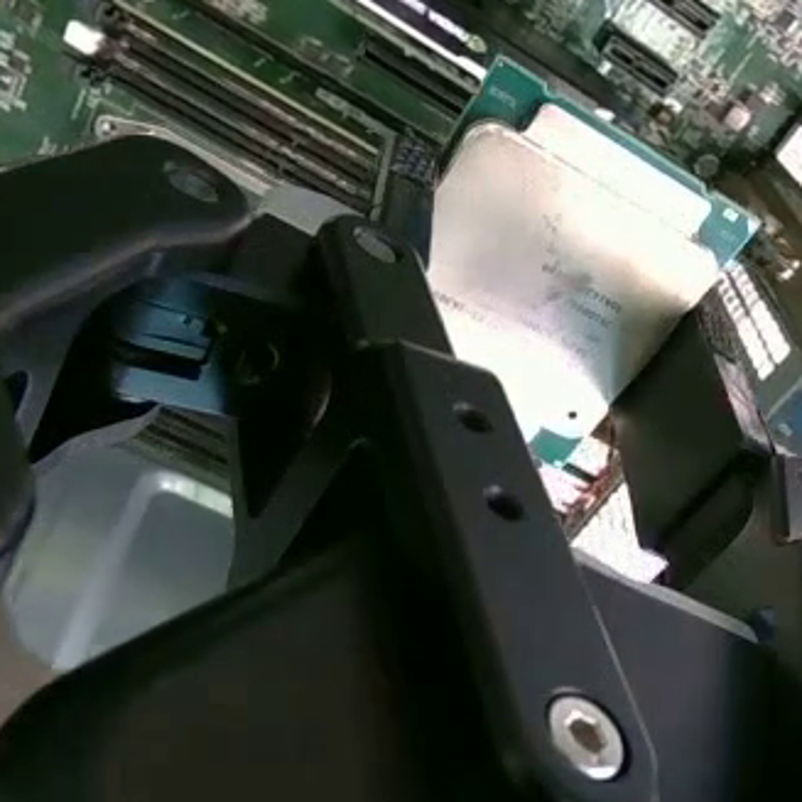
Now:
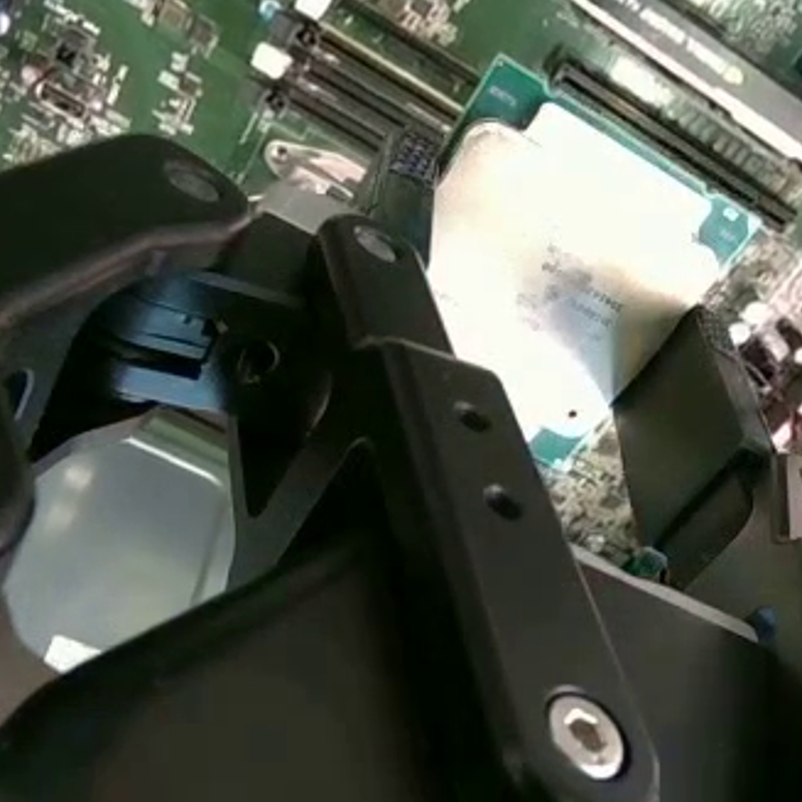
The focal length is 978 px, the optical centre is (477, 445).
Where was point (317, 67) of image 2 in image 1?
[136, 44]
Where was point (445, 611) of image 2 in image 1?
on the gripper
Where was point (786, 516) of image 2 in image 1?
on the gripper
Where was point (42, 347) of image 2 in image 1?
on the gripper
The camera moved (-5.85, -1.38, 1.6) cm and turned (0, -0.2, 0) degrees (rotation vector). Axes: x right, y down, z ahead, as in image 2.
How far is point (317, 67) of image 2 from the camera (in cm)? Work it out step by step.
Same point in image 1: (136, 44)
Lens distortion: small
With the camera's turn undone = (136, 44) rotated by (0, 0.2, 0) degrees = (140, 44)
Shift in x = 140 − 317 = -177 px
Pixels from centre = 140 − 477 = -337 px
Depth = (focal length × move right − pixels from centre × move ahead) ÷ shift = (978 × (-5.85) − (-337) × 1.6) ÷ (-177) = (-5721.3 − (-539.2)) ÷ (-177) = -5182.1 ÷ (-177) = 29.3 cm
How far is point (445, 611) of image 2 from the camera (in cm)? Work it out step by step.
Same point in image 1: it moves with the camera, so can't triangulate
Depth by eye ≈ 7.3 cm
